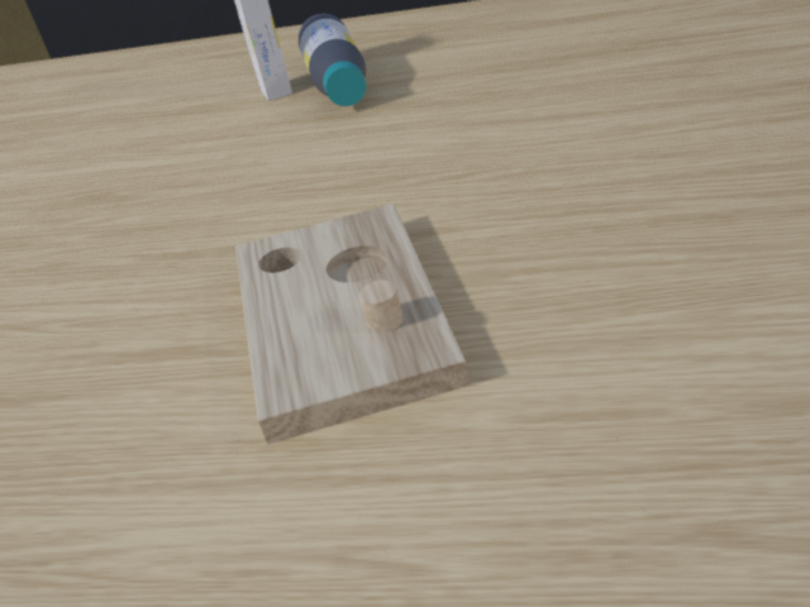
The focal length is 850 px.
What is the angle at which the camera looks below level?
37 deg
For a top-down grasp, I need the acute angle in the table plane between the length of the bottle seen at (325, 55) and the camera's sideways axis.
77 deg
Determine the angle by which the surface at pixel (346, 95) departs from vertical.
0 deg
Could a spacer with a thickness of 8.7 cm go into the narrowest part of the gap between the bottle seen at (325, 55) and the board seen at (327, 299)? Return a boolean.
true
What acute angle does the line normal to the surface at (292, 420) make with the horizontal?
0 deg
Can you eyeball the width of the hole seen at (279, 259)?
2.4 cm
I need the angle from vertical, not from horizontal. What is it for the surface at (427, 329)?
90 deg
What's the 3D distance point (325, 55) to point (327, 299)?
27.6 cm
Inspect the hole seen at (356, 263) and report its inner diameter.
3.3 cm
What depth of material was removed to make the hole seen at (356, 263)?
0.8 cm
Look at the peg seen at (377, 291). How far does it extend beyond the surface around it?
1.8 cm
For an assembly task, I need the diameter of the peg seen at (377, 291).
1.8 cm
